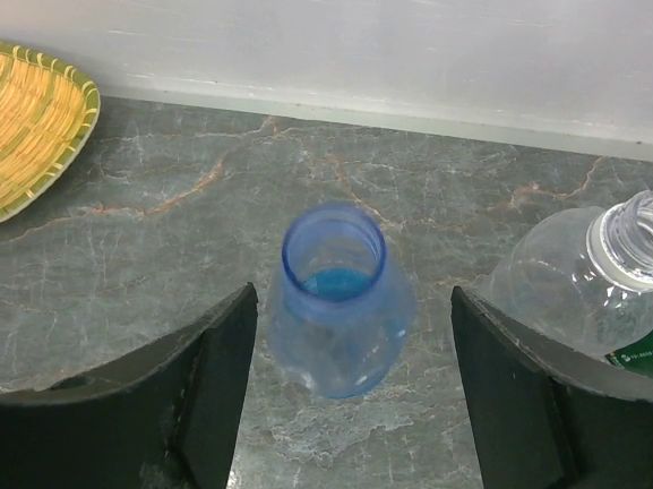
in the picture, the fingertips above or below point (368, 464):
above
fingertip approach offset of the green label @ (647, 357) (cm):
2.7
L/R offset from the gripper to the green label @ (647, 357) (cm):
16.6 right
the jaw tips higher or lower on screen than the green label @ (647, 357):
higher
